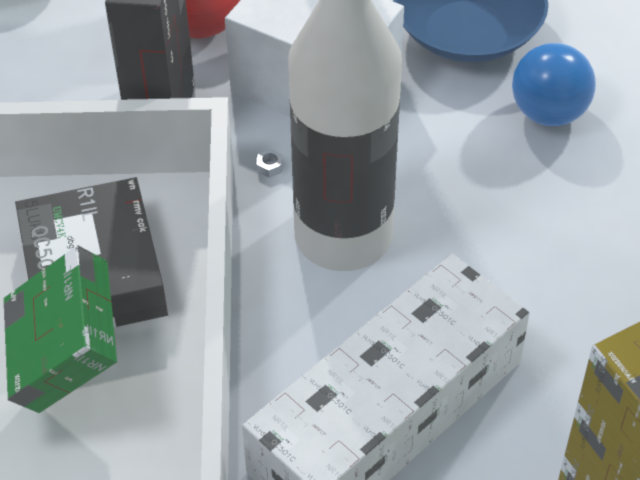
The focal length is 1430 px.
camera to the spot at (x=336, y=403) distance pls
=> 0.930 meters.
camera to the box @ (x=391, y=382) distance pls
=> 0.940 meters.
camera to the spot at (x=538, y=4) distance pls
=> 1.216 meters.
camera to the spot at (x=97, y=108) distance pls
=> 1.081 meters.
